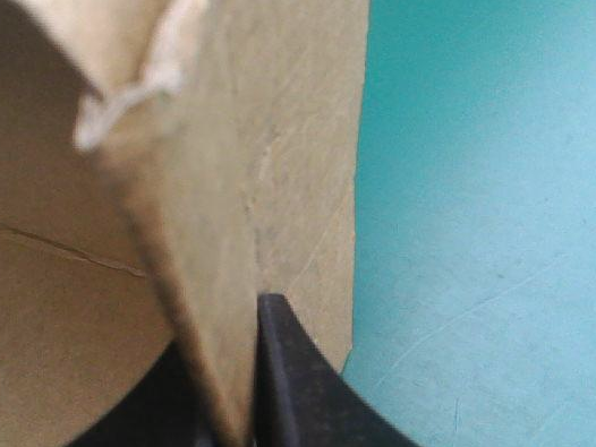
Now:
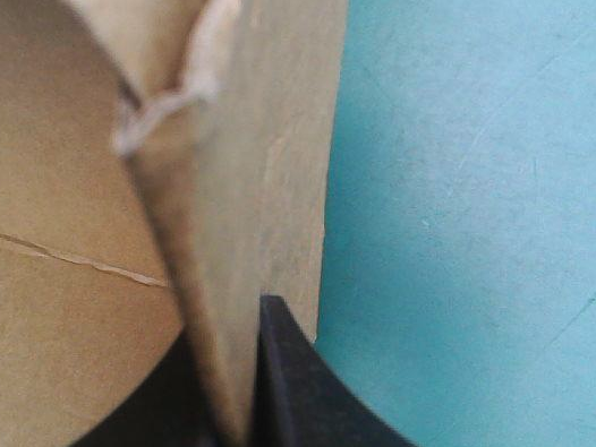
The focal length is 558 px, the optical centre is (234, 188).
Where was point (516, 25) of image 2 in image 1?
[483, 222]
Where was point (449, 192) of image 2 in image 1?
[378, 385]
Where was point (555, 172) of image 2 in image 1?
[502, 395]
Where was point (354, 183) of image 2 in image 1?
hidden
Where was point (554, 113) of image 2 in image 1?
[510, 326]
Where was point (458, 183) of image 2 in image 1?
[391, 377]
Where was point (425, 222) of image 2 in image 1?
hidden
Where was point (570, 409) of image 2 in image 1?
out of view
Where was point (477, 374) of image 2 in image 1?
out of view
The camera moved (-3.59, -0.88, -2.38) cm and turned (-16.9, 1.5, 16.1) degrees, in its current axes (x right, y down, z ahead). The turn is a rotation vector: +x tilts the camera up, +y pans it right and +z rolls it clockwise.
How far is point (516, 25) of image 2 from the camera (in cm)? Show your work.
Match in image 1: (483, 222)
Lens distortion: small
With the camera's turn undone = (483, 222) rotated by (16.9, -1.5, -16.1) degrees = (452, -14)
Parallax in x = 452 - 516 = -64 px
Pixels from centre = 452 - 234 = 218 px
Depth = (focal length * move right - pixels from centre * move ahead) / parallax = (558 * (-3.59) - 218 * (-2.38)) / (-64) = (-2003.22 - (-518.84)) / (-64) = -1484.38 / (-64) = 23.2 cm
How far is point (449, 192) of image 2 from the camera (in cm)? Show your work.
Match in image 1: (378, 385)
Lens distortion: small
With the camera's turn undone = (378, 385) rotated by (16.9, -1.5, -16.1) degrees = (380, 172)
Parallax in x = 380 - 449 = -69 px
Pixels from centre = 380 - 234 = 146 px
Depth = (focal length * move right - pixels from centre * move ahead) / parallax = (558 * (-3.59) - 146 * (-2.38)) / (-69) = (-2003.22 - (-347.48)) / (-69) = -1655.74 / (-69) = 24.0 cm
